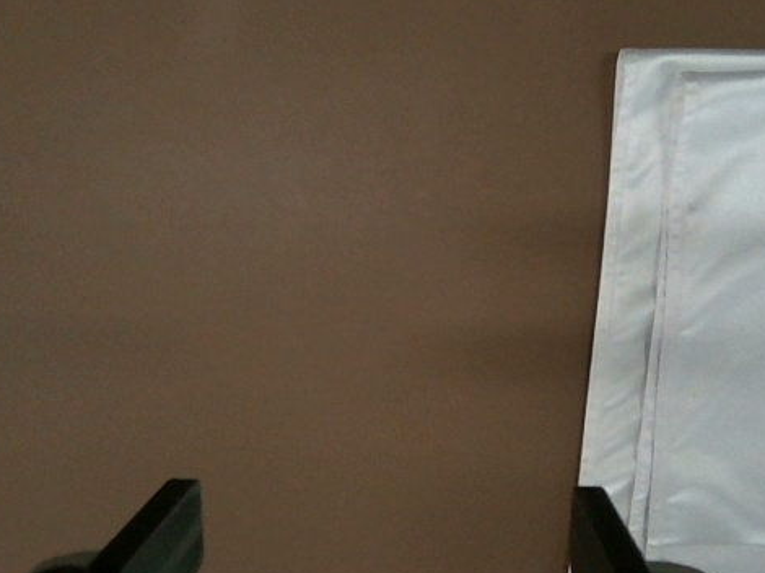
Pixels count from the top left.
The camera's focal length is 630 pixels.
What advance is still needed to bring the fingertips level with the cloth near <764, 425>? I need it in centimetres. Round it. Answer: Looks like 30 centimetres.
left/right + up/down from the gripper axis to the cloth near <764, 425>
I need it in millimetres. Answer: It's 263 millimetres to the right and 76 millimetres down in the gripper's frame.
